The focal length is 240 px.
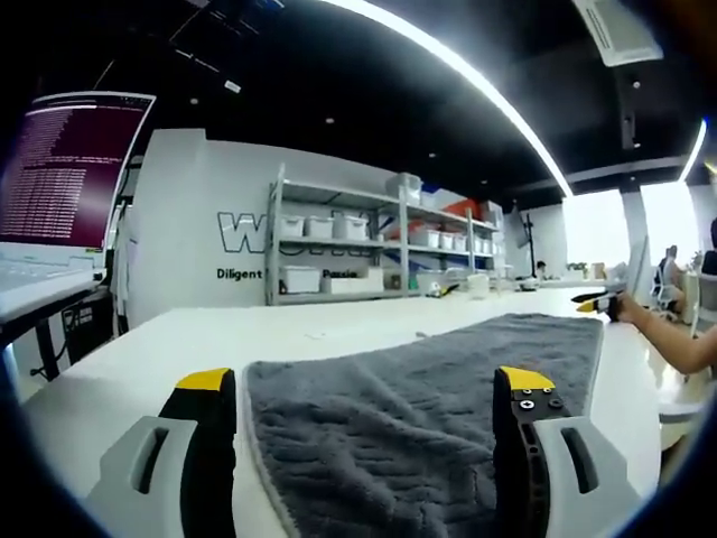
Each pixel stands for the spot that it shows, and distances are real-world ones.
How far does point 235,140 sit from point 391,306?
2.824m

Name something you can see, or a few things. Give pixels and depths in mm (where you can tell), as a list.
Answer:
- laptop screen [73,168]
- white table [168,348]: 311 mm
- grey ribbed towel [426,392]: 219 mm

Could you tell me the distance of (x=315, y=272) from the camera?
2.516m

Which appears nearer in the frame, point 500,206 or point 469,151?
point 469,151

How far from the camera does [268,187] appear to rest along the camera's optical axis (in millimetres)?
2642

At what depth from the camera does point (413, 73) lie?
169.3 cm

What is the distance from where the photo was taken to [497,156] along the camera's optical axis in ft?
10.215

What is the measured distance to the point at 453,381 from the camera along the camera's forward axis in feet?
0.786

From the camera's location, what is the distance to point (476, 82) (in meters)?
1.468

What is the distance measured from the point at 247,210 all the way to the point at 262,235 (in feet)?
1.208

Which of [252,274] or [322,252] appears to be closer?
[252,274]

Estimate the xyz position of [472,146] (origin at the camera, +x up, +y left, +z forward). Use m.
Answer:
(1.805, -1.617, 2.934)

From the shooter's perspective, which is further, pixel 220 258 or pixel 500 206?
pixel 500 206

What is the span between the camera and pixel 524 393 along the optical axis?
0.235 ft

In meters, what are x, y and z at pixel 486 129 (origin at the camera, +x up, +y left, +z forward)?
(1.882, -1.679, 2.515)

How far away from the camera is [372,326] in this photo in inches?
24.01

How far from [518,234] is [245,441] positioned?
2.633m

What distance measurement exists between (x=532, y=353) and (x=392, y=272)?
3.021 meters
